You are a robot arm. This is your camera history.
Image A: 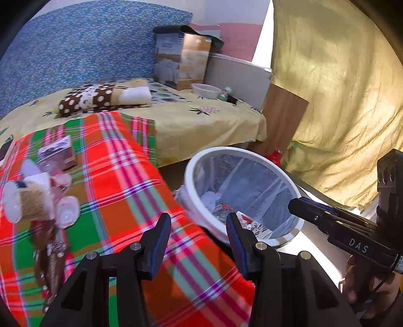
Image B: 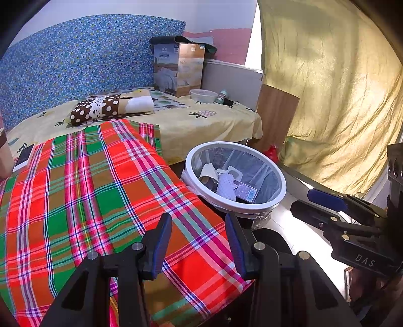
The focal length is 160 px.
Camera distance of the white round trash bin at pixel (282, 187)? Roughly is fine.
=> 12 inches
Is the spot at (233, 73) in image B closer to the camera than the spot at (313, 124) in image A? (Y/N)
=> N
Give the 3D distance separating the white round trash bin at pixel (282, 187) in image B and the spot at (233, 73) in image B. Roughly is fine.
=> 45 inches
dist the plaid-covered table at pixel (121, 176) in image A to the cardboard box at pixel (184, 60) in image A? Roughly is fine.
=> 44 inches
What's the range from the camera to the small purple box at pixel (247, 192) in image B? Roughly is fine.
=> 14 inches
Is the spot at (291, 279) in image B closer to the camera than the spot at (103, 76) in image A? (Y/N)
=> Y
